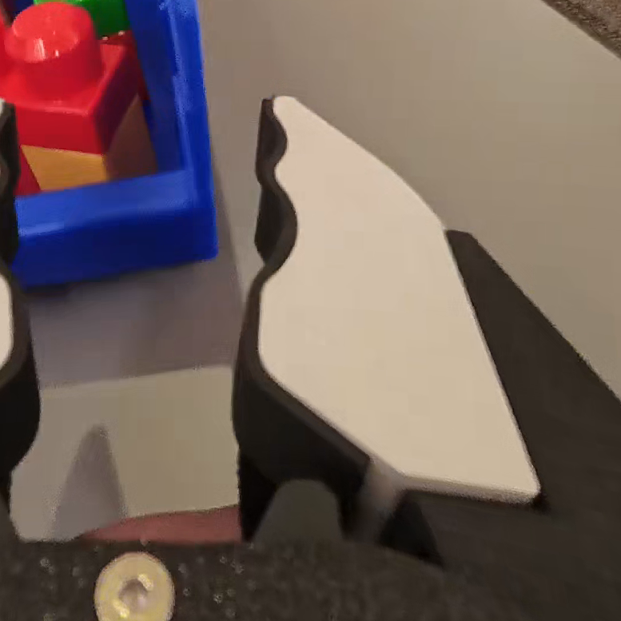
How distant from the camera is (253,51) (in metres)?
0.27

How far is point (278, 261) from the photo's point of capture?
0.322ft

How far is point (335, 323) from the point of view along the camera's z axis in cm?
8.3

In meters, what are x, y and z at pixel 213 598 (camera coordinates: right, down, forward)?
(-0.009, 0.021, 0.056)

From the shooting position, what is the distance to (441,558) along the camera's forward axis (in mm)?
67

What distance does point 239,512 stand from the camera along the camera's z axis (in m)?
0.18

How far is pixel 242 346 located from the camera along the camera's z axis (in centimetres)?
7.8

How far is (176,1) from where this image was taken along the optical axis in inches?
5.53

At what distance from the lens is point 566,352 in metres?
0.09

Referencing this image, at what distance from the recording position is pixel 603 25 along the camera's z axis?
1.31 meters
